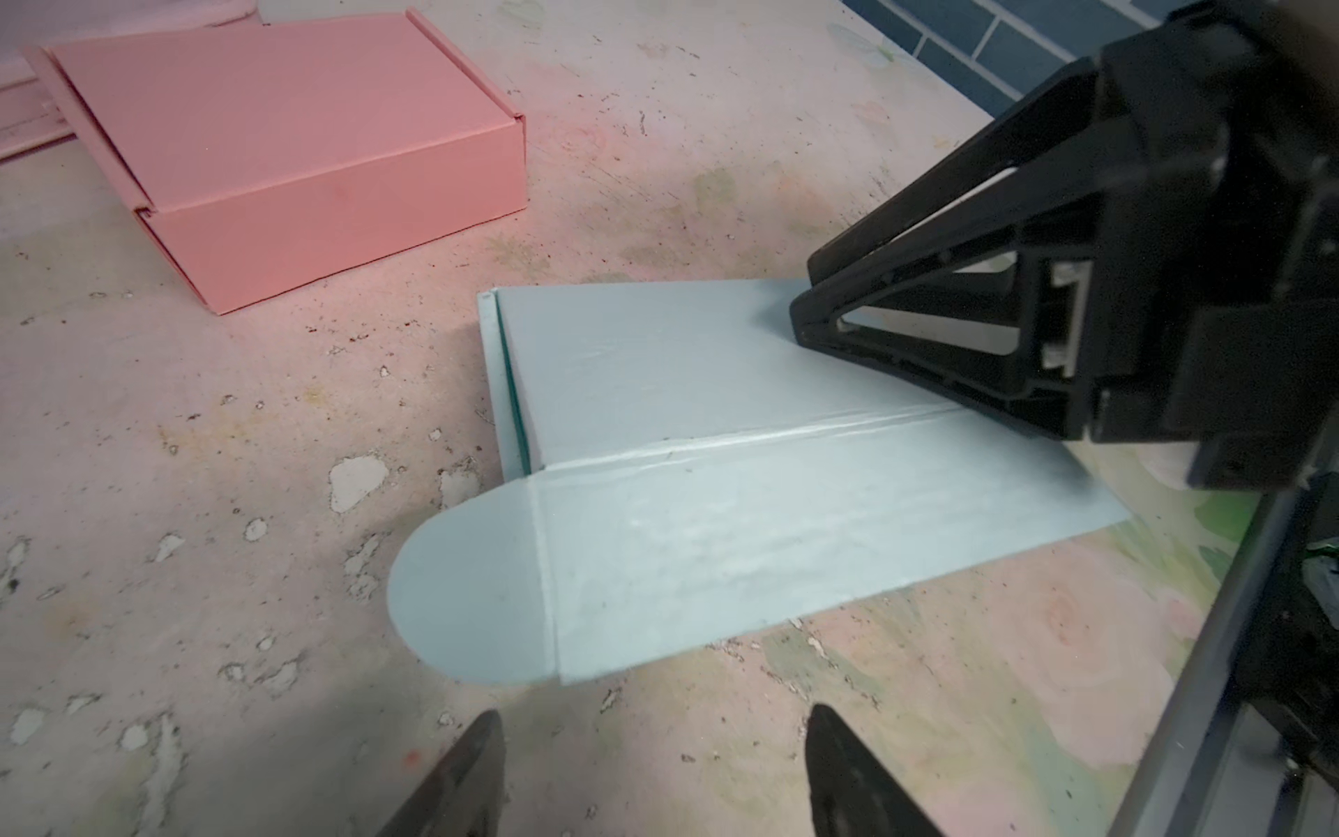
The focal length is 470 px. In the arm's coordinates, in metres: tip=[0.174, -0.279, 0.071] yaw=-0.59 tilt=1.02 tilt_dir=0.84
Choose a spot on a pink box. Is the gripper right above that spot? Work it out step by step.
Pink box: pixel (295, 149)
Where the gripper would land: (598, 741)
Error right in the image ≈ -0.135 m
Error up in the image ≈ 0.187 m
Image right, in the arm's axes = (cos(yaw), sin(yaw)) = (cos(-0.59), sin(-0.59)) = (0.831, -0.556)
Image up, in the arm's axes = (-sin(yaw), cos(yaw)) = (0.556, 0.831)
Move = error right × image right + error up × image up = -0.135 × (0.831, -0.556) + 0.187 × (0.556, 0.831) = (-0.008, 0.230) m
Goal = tip + move = (0.174, -0.279) + (-0.008, 0.230) = (0.166, -0.049) m
Distance to move = √((-0.008)² + 0.230²) = 0.230 m
Lined up (within 0.02 m)? 0.230 ≥ 0.02, so no
